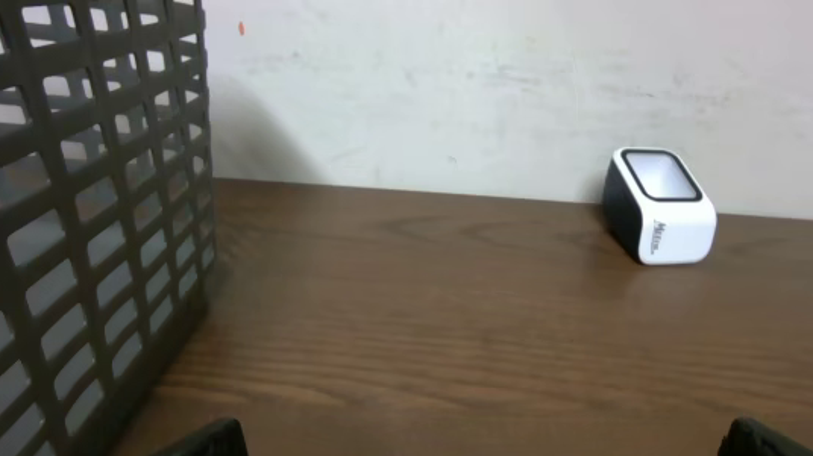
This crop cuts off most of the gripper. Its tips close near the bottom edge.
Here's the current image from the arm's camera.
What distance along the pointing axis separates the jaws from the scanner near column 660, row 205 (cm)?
39.3cm.
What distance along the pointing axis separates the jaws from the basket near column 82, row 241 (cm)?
12.5cm.
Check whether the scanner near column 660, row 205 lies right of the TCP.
Yes.
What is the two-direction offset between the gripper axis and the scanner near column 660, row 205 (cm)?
17.6cm to the right, then 8.0cm down.
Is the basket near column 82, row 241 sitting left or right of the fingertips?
Left.
